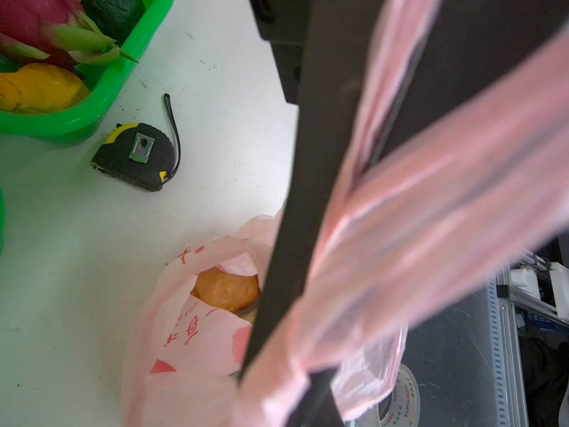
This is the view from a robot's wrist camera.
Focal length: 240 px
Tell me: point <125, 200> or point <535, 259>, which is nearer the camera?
Point <125, 200>.
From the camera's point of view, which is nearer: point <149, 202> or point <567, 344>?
Point <149, 202>.
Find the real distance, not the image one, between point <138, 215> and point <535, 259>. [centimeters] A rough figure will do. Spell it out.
Ninety-seven centimetres.
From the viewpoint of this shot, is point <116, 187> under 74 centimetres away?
Yes.
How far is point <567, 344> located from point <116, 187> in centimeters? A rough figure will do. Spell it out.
One hundred twenty centimetres.
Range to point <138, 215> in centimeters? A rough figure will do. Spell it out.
Thirty centimetres.
